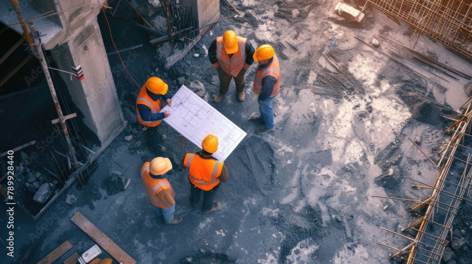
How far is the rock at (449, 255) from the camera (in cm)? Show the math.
Edges: (441, 260), (453, 252)
Actual size ~ 28.8 cm
Size in pixels = sqrt((453 - 441)**2 + (260 - 252)**2) = 14 px
Focal length ~ 370 px
Distance from the camera = focal length * actual size / size in pixels = 370 * 28.8 / 14 = 761.1 cm
